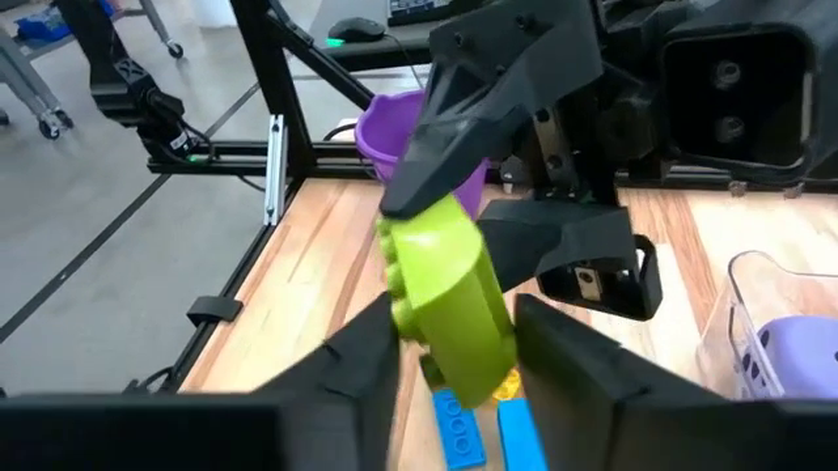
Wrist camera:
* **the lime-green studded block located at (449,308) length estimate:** 4.8 centimetres
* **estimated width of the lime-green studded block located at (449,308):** 2.3 centimetres
